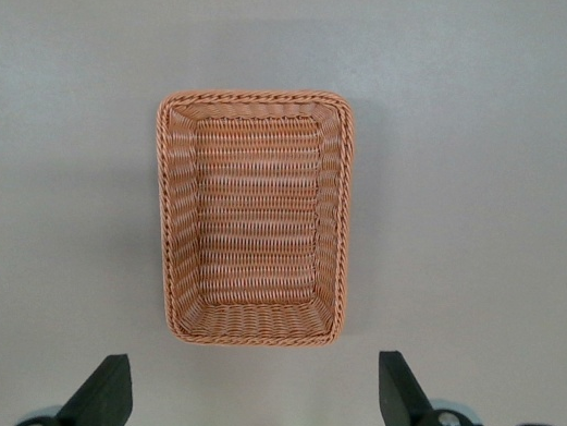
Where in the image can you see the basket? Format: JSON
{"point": [255, 216]}
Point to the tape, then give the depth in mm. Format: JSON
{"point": null, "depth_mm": null}
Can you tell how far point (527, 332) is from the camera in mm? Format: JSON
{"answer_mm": 629}
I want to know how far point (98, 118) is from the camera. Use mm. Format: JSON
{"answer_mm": 582}
